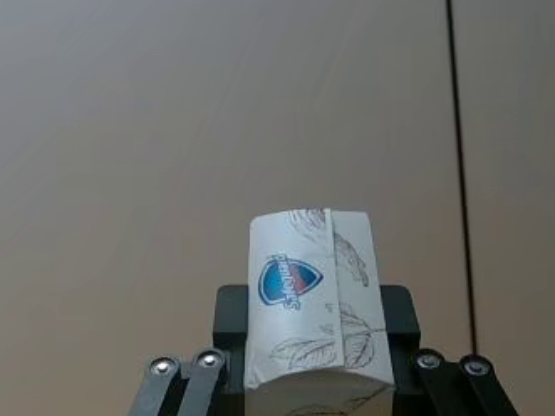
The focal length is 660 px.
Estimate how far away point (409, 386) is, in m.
0.149
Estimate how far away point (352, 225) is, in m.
0.171
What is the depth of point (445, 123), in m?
0.425
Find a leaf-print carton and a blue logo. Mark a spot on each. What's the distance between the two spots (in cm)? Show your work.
Leaf-print carton: at (317, 356), depth ≈ 14.5 cm
Blue logo: at (289, 279), depth ≈ 15.9 cm
Offset across the image ≈ 1.6 cm
Depth offset = 15.9 - 14.5 = 1.4 cm
Distance = sqrt(offset across the image^2 + depth offset^2) = sqrt(1.6^2 + 1.4^2) = 2.1 cm
